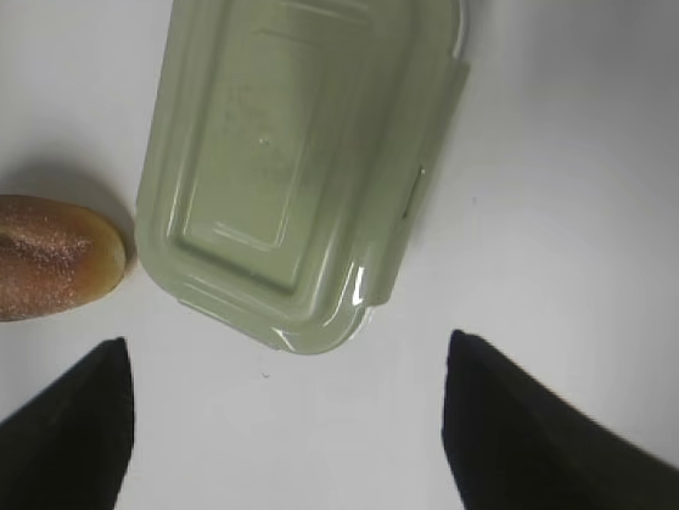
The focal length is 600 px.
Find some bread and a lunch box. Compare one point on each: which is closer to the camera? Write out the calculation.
Bread: pixel (16, 257), depth ≈ 27.2 cm
Lunch box: pixel (296, 153), depth ≈ 19.8 cm
Compare the depths: 19.8 < 27.2
Closer: lunch box
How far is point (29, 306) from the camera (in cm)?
27.8
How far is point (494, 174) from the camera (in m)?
0.229
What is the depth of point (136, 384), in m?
0.328
